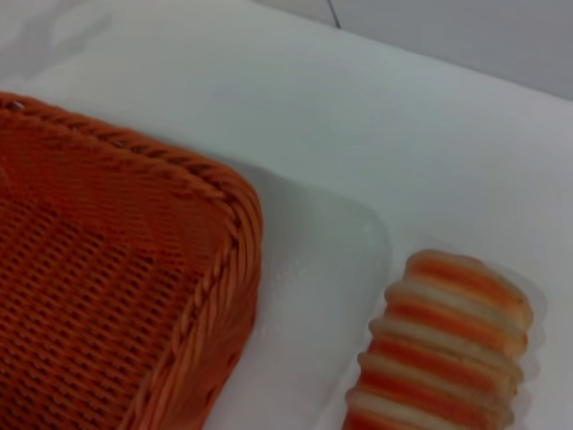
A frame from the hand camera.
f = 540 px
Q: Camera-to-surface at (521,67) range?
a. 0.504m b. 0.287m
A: b
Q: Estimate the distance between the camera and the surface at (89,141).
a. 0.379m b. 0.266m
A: b
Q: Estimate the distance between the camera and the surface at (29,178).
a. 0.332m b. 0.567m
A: a
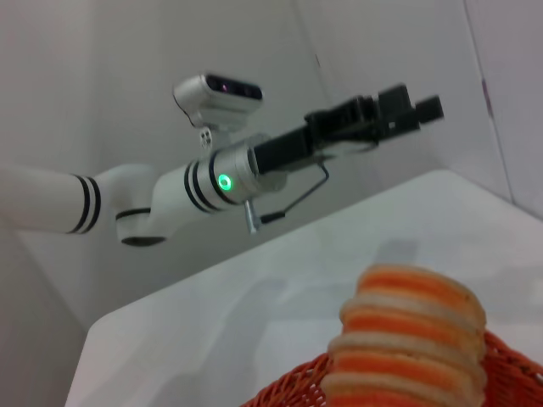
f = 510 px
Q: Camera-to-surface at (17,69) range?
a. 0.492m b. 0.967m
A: b
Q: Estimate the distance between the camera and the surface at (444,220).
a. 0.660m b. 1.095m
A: a
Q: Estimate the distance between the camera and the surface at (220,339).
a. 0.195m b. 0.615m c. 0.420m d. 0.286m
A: b
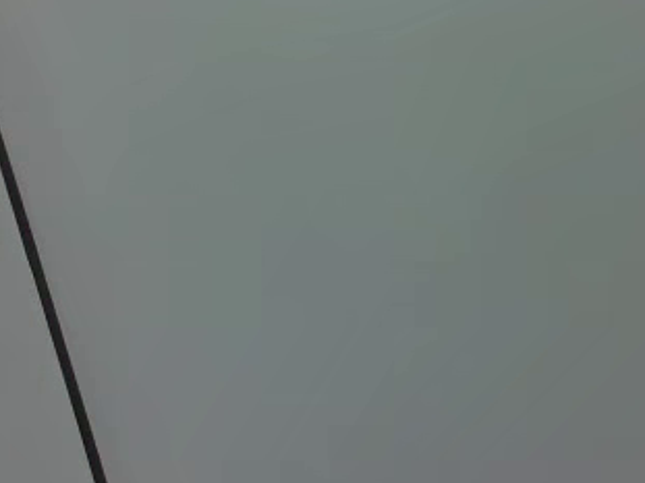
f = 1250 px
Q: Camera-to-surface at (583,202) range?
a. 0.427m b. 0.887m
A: a
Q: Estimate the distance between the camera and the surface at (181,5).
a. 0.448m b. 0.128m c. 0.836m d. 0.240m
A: a
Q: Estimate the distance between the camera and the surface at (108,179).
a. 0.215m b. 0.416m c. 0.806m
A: b
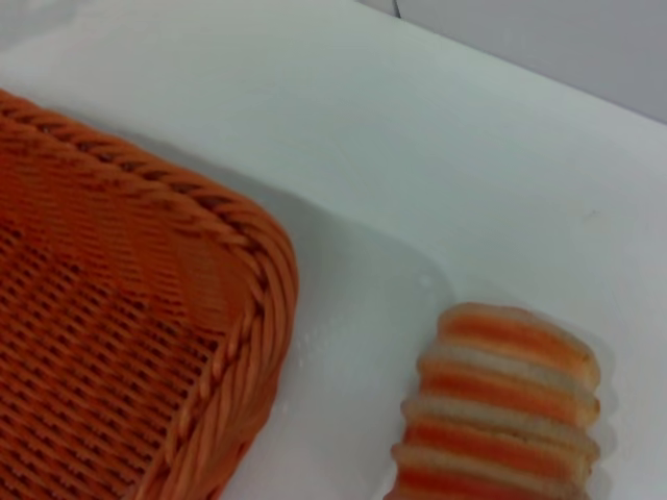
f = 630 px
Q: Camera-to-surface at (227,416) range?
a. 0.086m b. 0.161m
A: b
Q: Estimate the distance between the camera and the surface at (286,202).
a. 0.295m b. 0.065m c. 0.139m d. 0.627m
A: a
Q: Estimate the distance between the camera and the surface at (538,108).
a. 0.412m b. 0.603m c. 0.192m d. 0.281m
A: d
